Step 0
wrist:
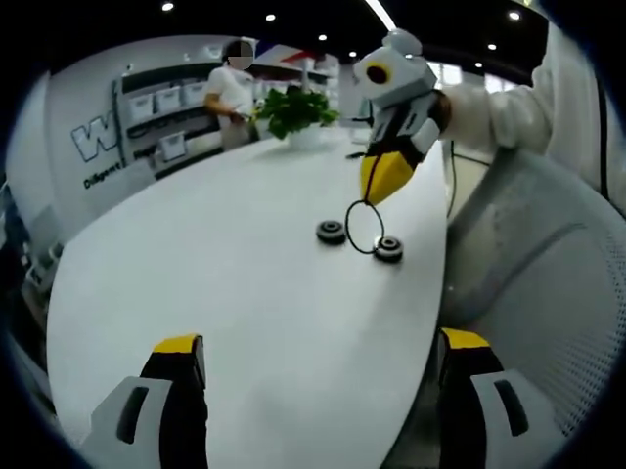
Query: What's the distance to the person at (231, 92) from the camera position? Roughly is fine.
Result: 1.13 m.
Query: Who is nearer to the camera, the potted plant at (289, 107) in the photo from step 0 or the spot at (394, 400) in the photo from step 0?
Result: The spot at (394, 400) in the photo from step 0.
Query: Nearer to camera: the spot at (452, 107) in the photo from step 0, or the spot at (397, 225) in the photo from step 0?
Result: The spot at (452, 107) in the photo from step 0.
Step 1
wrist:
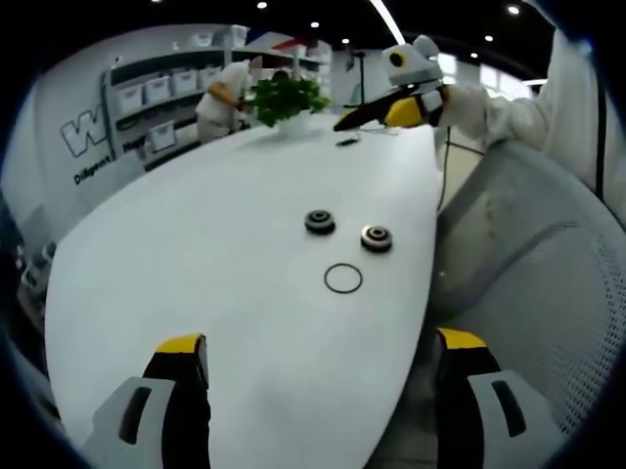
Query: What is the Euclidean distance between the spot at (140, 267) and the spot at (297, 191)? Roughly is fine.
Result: 0.33 m.
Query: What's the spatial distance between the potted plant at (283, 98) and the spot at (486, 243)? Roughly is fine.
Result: 0.82 m.
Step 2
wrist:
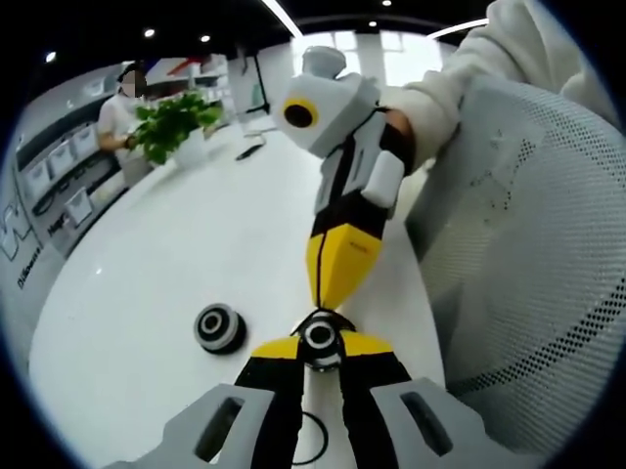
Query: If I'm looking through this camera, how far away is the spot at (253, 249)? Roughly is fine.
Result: 0.23 m.
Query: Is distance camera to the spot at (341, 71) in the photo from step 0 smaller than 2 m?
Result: No.
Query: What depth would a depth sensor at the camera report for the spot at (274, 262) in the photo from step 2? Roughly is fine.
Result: 0.21 m.
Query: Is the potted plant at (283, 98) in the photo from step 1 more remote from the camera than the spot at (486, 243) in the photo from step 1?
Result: Yes.
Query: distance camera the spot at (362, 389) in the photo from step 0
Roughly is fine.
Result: 0.14 m.
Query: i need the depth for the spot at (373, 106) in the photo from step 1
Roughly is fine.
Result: 0.24 m.
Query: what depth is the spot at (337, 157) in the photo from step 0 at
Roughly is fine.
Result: 0.72 m.
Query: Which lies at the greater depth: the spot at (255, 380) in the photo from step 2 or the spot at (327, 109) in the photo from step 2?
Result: The spot at (327, 109) in the photo from step 2.
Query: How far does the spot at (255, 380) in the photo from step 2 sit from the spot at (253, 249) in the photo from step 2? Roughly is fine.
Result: 0.18 m.
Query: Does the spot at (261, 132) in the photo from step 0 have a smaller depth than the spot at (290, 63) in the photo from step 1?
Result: Yes.
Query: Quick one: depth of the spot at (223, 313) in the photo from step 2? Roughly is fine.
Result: 0.15 m.
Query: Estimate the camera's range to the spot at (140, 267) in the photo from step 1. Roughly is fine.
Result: 0.25 m.
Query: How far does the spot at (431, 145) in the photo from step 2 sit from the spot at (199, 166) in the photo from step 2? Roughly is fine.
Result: 0.69 m.
